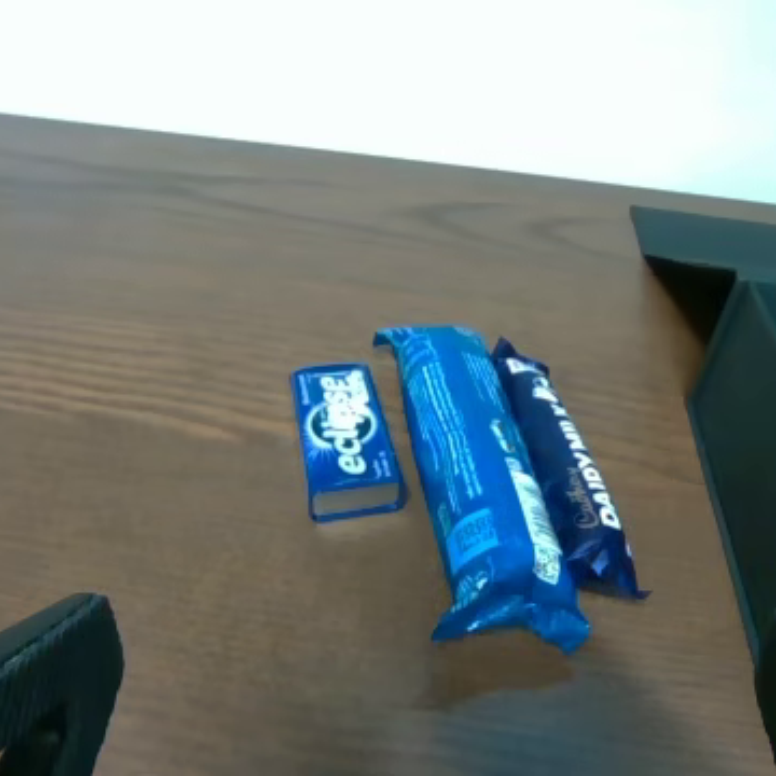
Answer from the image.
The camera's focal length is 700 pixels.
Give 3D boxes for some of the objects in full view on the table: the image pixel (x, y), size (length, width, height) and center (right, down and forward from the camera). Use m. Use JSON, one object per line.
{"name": "blue cookie package", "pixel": [501, 552], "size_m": [0.159, 0.051, 0.044], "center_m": [0.031, 0.034, 0.296]}

